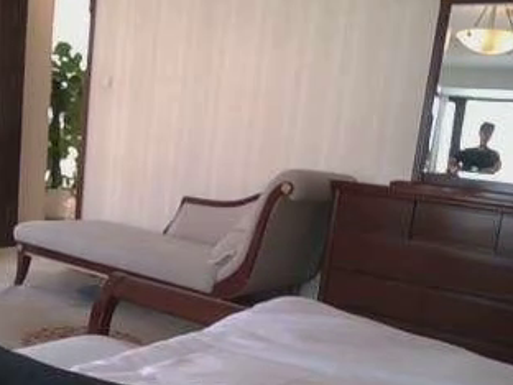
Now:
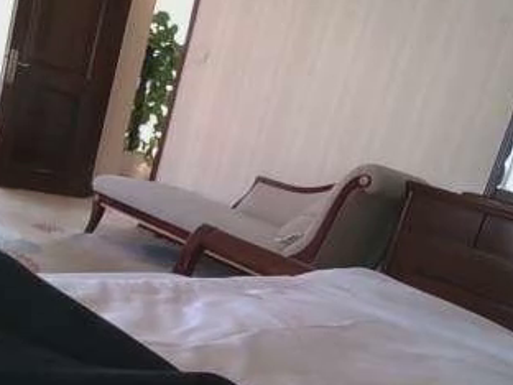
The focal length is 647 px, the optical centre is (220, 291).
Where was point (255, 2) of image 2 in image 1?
[150, 20]
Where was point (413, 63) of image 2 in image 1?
[318, 58]
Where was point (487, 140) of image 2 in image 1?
[405, 124]
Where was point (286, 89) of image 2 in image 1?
[197, 103]
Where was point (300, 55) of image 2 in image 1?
[204, 66]
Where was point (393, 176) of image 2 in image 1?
[316, 178]
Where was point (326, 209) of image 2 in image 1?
[254, 223]
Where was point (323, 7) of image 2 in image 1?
[218, 15]
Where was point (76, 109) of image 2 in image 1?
out of view
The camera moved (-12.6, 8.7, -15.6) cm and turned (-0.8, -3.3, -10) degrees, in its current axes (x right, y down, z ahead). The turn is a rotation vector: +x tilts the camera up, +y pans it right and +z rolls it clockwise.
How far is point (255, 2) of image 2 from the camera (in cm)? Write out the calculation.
Same point in image 1: (150, 20)
Lens distortion: small
Corrected for the turn = (150, 20) rotated by (0.8, 3.3, 10) degrees = (236, 5)
Shift in x = 236 - 255 = -19 px
Pixels from centre = 236 - 220 = 16 px
Depth = (focal length * move right - pixels from centre * move ahead) / shift = (647 * (-12.6) - 16 * (-15.6)) / (-19) = (-8152.2 - (-249.6)) / (-19) = -7902.6 / (-19) = 415.9 cm
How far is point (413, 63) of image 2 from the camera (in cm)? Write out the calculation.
Same point in image 1: (318, 58)
Lens distortion: small
Corrected for the turn = (318, 58) rotated by (0.8, 3.3, 10) degrees = (398, 69)
Shift in x = 398 - 413 = -15 px
Pixels from centre = 398 - 220 = 178 px
Depth = (focal length * move right - pixels from centre * move ahead) / shift = (647 * (-12.6) - 178 * (-15.6)) / (-15) = (-8152.2 - (-2776.8)) / (-15) = -5375.4 / (-15) = 358.4 cm
